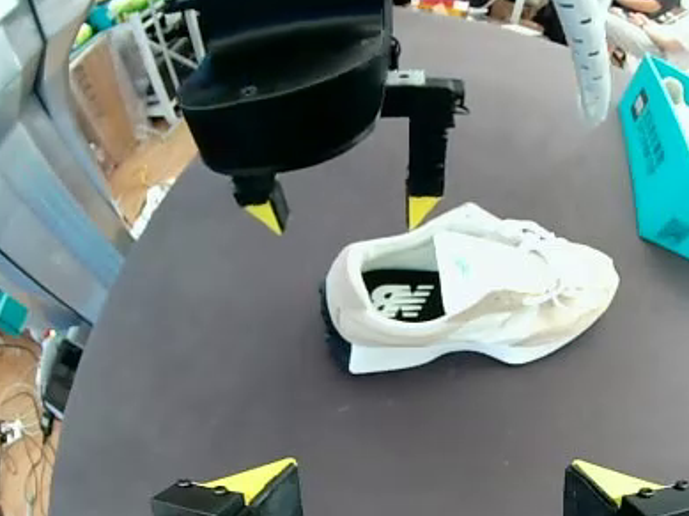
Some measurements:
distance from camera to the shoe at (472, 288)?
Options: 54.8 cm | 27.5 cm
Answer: 27.5 cm
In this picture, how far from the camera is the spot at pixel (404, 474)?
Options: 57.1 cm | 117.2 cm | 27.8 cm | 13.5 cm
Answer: 27.8 cm
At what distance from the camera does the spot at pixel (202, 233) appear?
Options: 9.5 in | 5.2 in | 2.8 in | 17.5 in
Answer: 17.5 in
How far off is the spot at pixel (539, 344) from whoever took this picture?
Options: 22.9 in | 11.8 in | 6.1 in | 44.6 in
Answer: 11.8 in
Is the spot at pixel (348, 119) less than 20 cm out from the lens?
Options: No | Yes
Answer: Yes
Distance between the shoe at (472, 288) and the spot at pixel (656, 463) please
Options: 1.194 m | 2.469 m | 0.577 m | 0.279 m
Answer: 0.279 m
